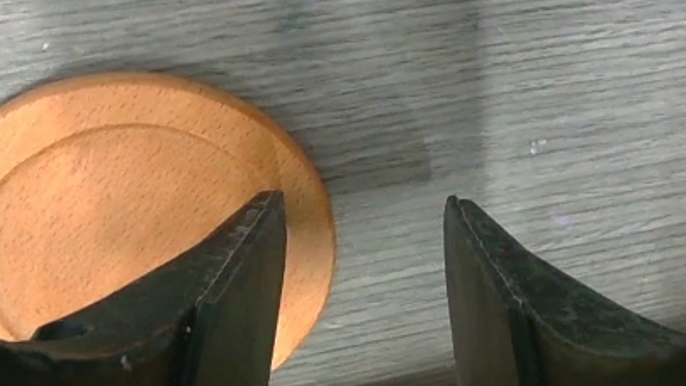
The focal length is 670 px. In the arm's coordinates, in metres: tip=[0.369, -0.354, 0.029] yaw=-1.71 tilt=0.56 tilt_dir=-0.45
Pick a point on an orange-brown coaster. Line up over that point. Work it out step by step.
Orange-brown coaster: at (97, 175)
Going straight down, the gripper lands at: (354, 187)
Gap right in the picture ≈ -0.057 m
Gap up in the picture ≈ 0.009 m
Picture right, in the arm's axes = (cos(yaw), sin(yaw)) = (cos(-1.71), sin(-1.71)) = (-0.139, -0.990)
Picture up, in the arm's axes = (-sin(yaw), cos(yaw)) = (0.990, -0.139)
Move = gap right × picture right + gap up × picture up = -0.057 × (-0.139, -0.990) + 0.009 × (0.990, -0.139) = (0.017, 0.055) m
Goal = tip + move = (0.369, -0.354) + (0.017, 0.055) = (0.386, -0.299) m
Length of the move = √(0.017² + 0.055²) = 0.058 m
Lined up already (within 0.02 m)? 0.058 ≥ 0.02, so no
